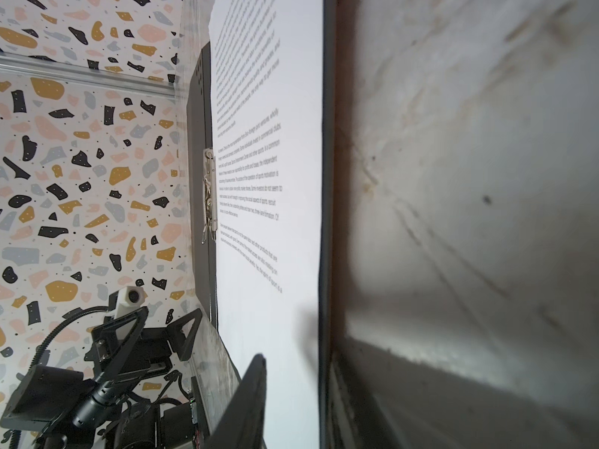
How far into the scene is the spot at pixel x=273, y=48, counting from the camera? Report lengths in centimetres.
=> 11.0 cm
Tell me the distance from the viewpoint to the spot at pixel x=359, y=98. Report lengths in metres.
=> 0.076 m
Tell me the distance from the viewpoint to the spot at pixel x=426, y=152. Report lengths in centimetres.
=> 5.9 cm
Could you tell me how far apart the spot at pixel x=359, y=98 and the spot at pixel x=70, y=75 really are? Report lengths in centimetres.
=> 91.9 cm
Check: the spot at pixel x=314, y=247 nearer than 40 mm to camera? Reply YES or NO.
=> NO
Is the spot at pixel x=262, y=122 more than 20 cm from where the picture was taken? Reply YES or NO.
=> NO
